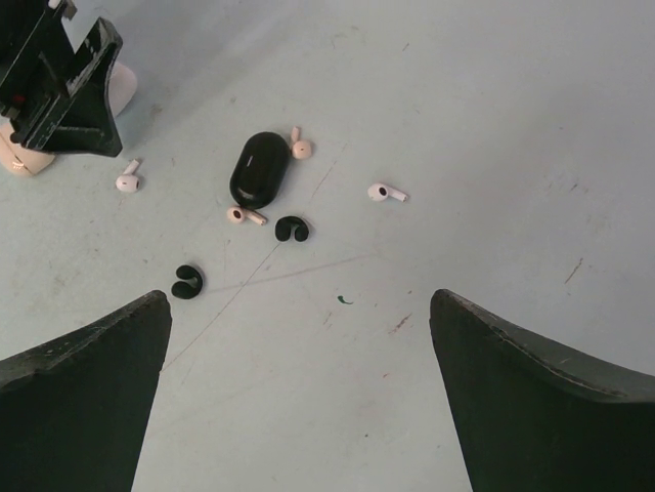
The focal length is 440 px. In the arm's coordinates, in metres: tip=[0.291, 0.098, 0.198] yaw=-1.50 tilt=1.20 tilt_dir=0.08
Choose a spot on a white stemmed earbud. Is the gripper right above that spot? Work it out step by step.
White stemmed earbud: at (128, 179)
Spot straight below the gripper: (311, 349)
Offset right in the picture ≈ -0.150 m
Offset up in the picture ≈ 0.138 m
Picture right, in the arm's axes = (cos(yaw), sin(yaw)) = (cos(-1.50), sin(-1.50)) = (0.071, -0.997)
Picture up, in the arm's axes = (-sin(yaw), cos(yaw)) = (0.997, 0.071)
Move = offset right · picture right + offset up · picture up = -0.150 · (0.071, -0.997) + 0.138 · (0.997, 0.071) = (0.127, 0.159) m
Goal = tip + move = (0.291, 0.098) + (0.127, 0.159) = (0.418, 0.257) m
Distance to move = √(0.127² + 0.159²) = 0.203 m
Lined up (within 0.02 m)? 0.203 ≥ 0.02, so no
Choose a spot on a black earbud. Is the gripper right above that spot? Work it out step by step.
Black earbud: at (188, 287)
Spot straight below the gripper: (311, 349)
Offset right in the picture ≈ -0.093 m
Offset up in the picture ≈ 0.047 m
Picture right, in the arm's axes = (cos(yaw), sin(yaw)) = (cos(-1.50), sin(-1.50)) = (0.071, -0.997)
Picture up, in the arm's axes = (-sin(yaw), cos(yaw)) = (0.997, 0.071)
Move = offset right · picture right + offset up · picture up = -0.093 · (0.071, -0.997) + 0.047 · (0.997, 0.071) = (0.040, 0.096) m
Goal = tip + move = (0.291, 0.098) + (0.040, 0.096) = (0.331, 0.194) m
Distance to move = √(0.040² + 0.096²) = 0.104 m
Lined up (within 0.02 m)? 0.104 ≥ 0.02, so no
